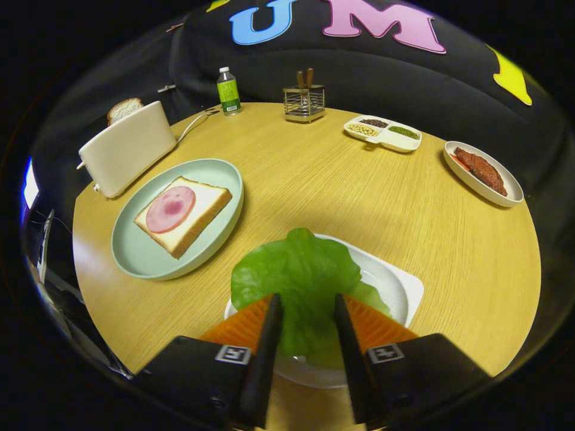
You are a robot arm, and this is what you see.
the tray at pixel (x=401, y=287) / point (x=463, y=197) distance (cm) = 21.8
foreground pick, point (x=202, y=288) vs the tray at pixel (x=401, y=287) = tray at pixel (x=401, y=287)
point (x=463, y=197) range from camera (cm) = 21.0
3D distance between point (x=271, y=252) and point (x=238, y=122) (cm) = 49.6
